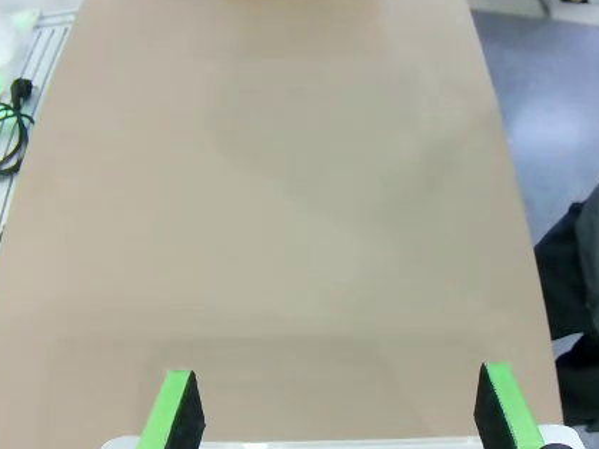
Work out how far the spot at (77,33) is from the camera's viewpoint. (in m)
0.700 meters

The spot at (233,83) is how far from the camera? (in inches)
25.1 inches

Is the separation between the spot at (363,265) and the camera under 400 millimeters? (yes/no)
No

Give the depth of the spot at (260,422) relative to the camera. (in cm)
44.6 centimeters

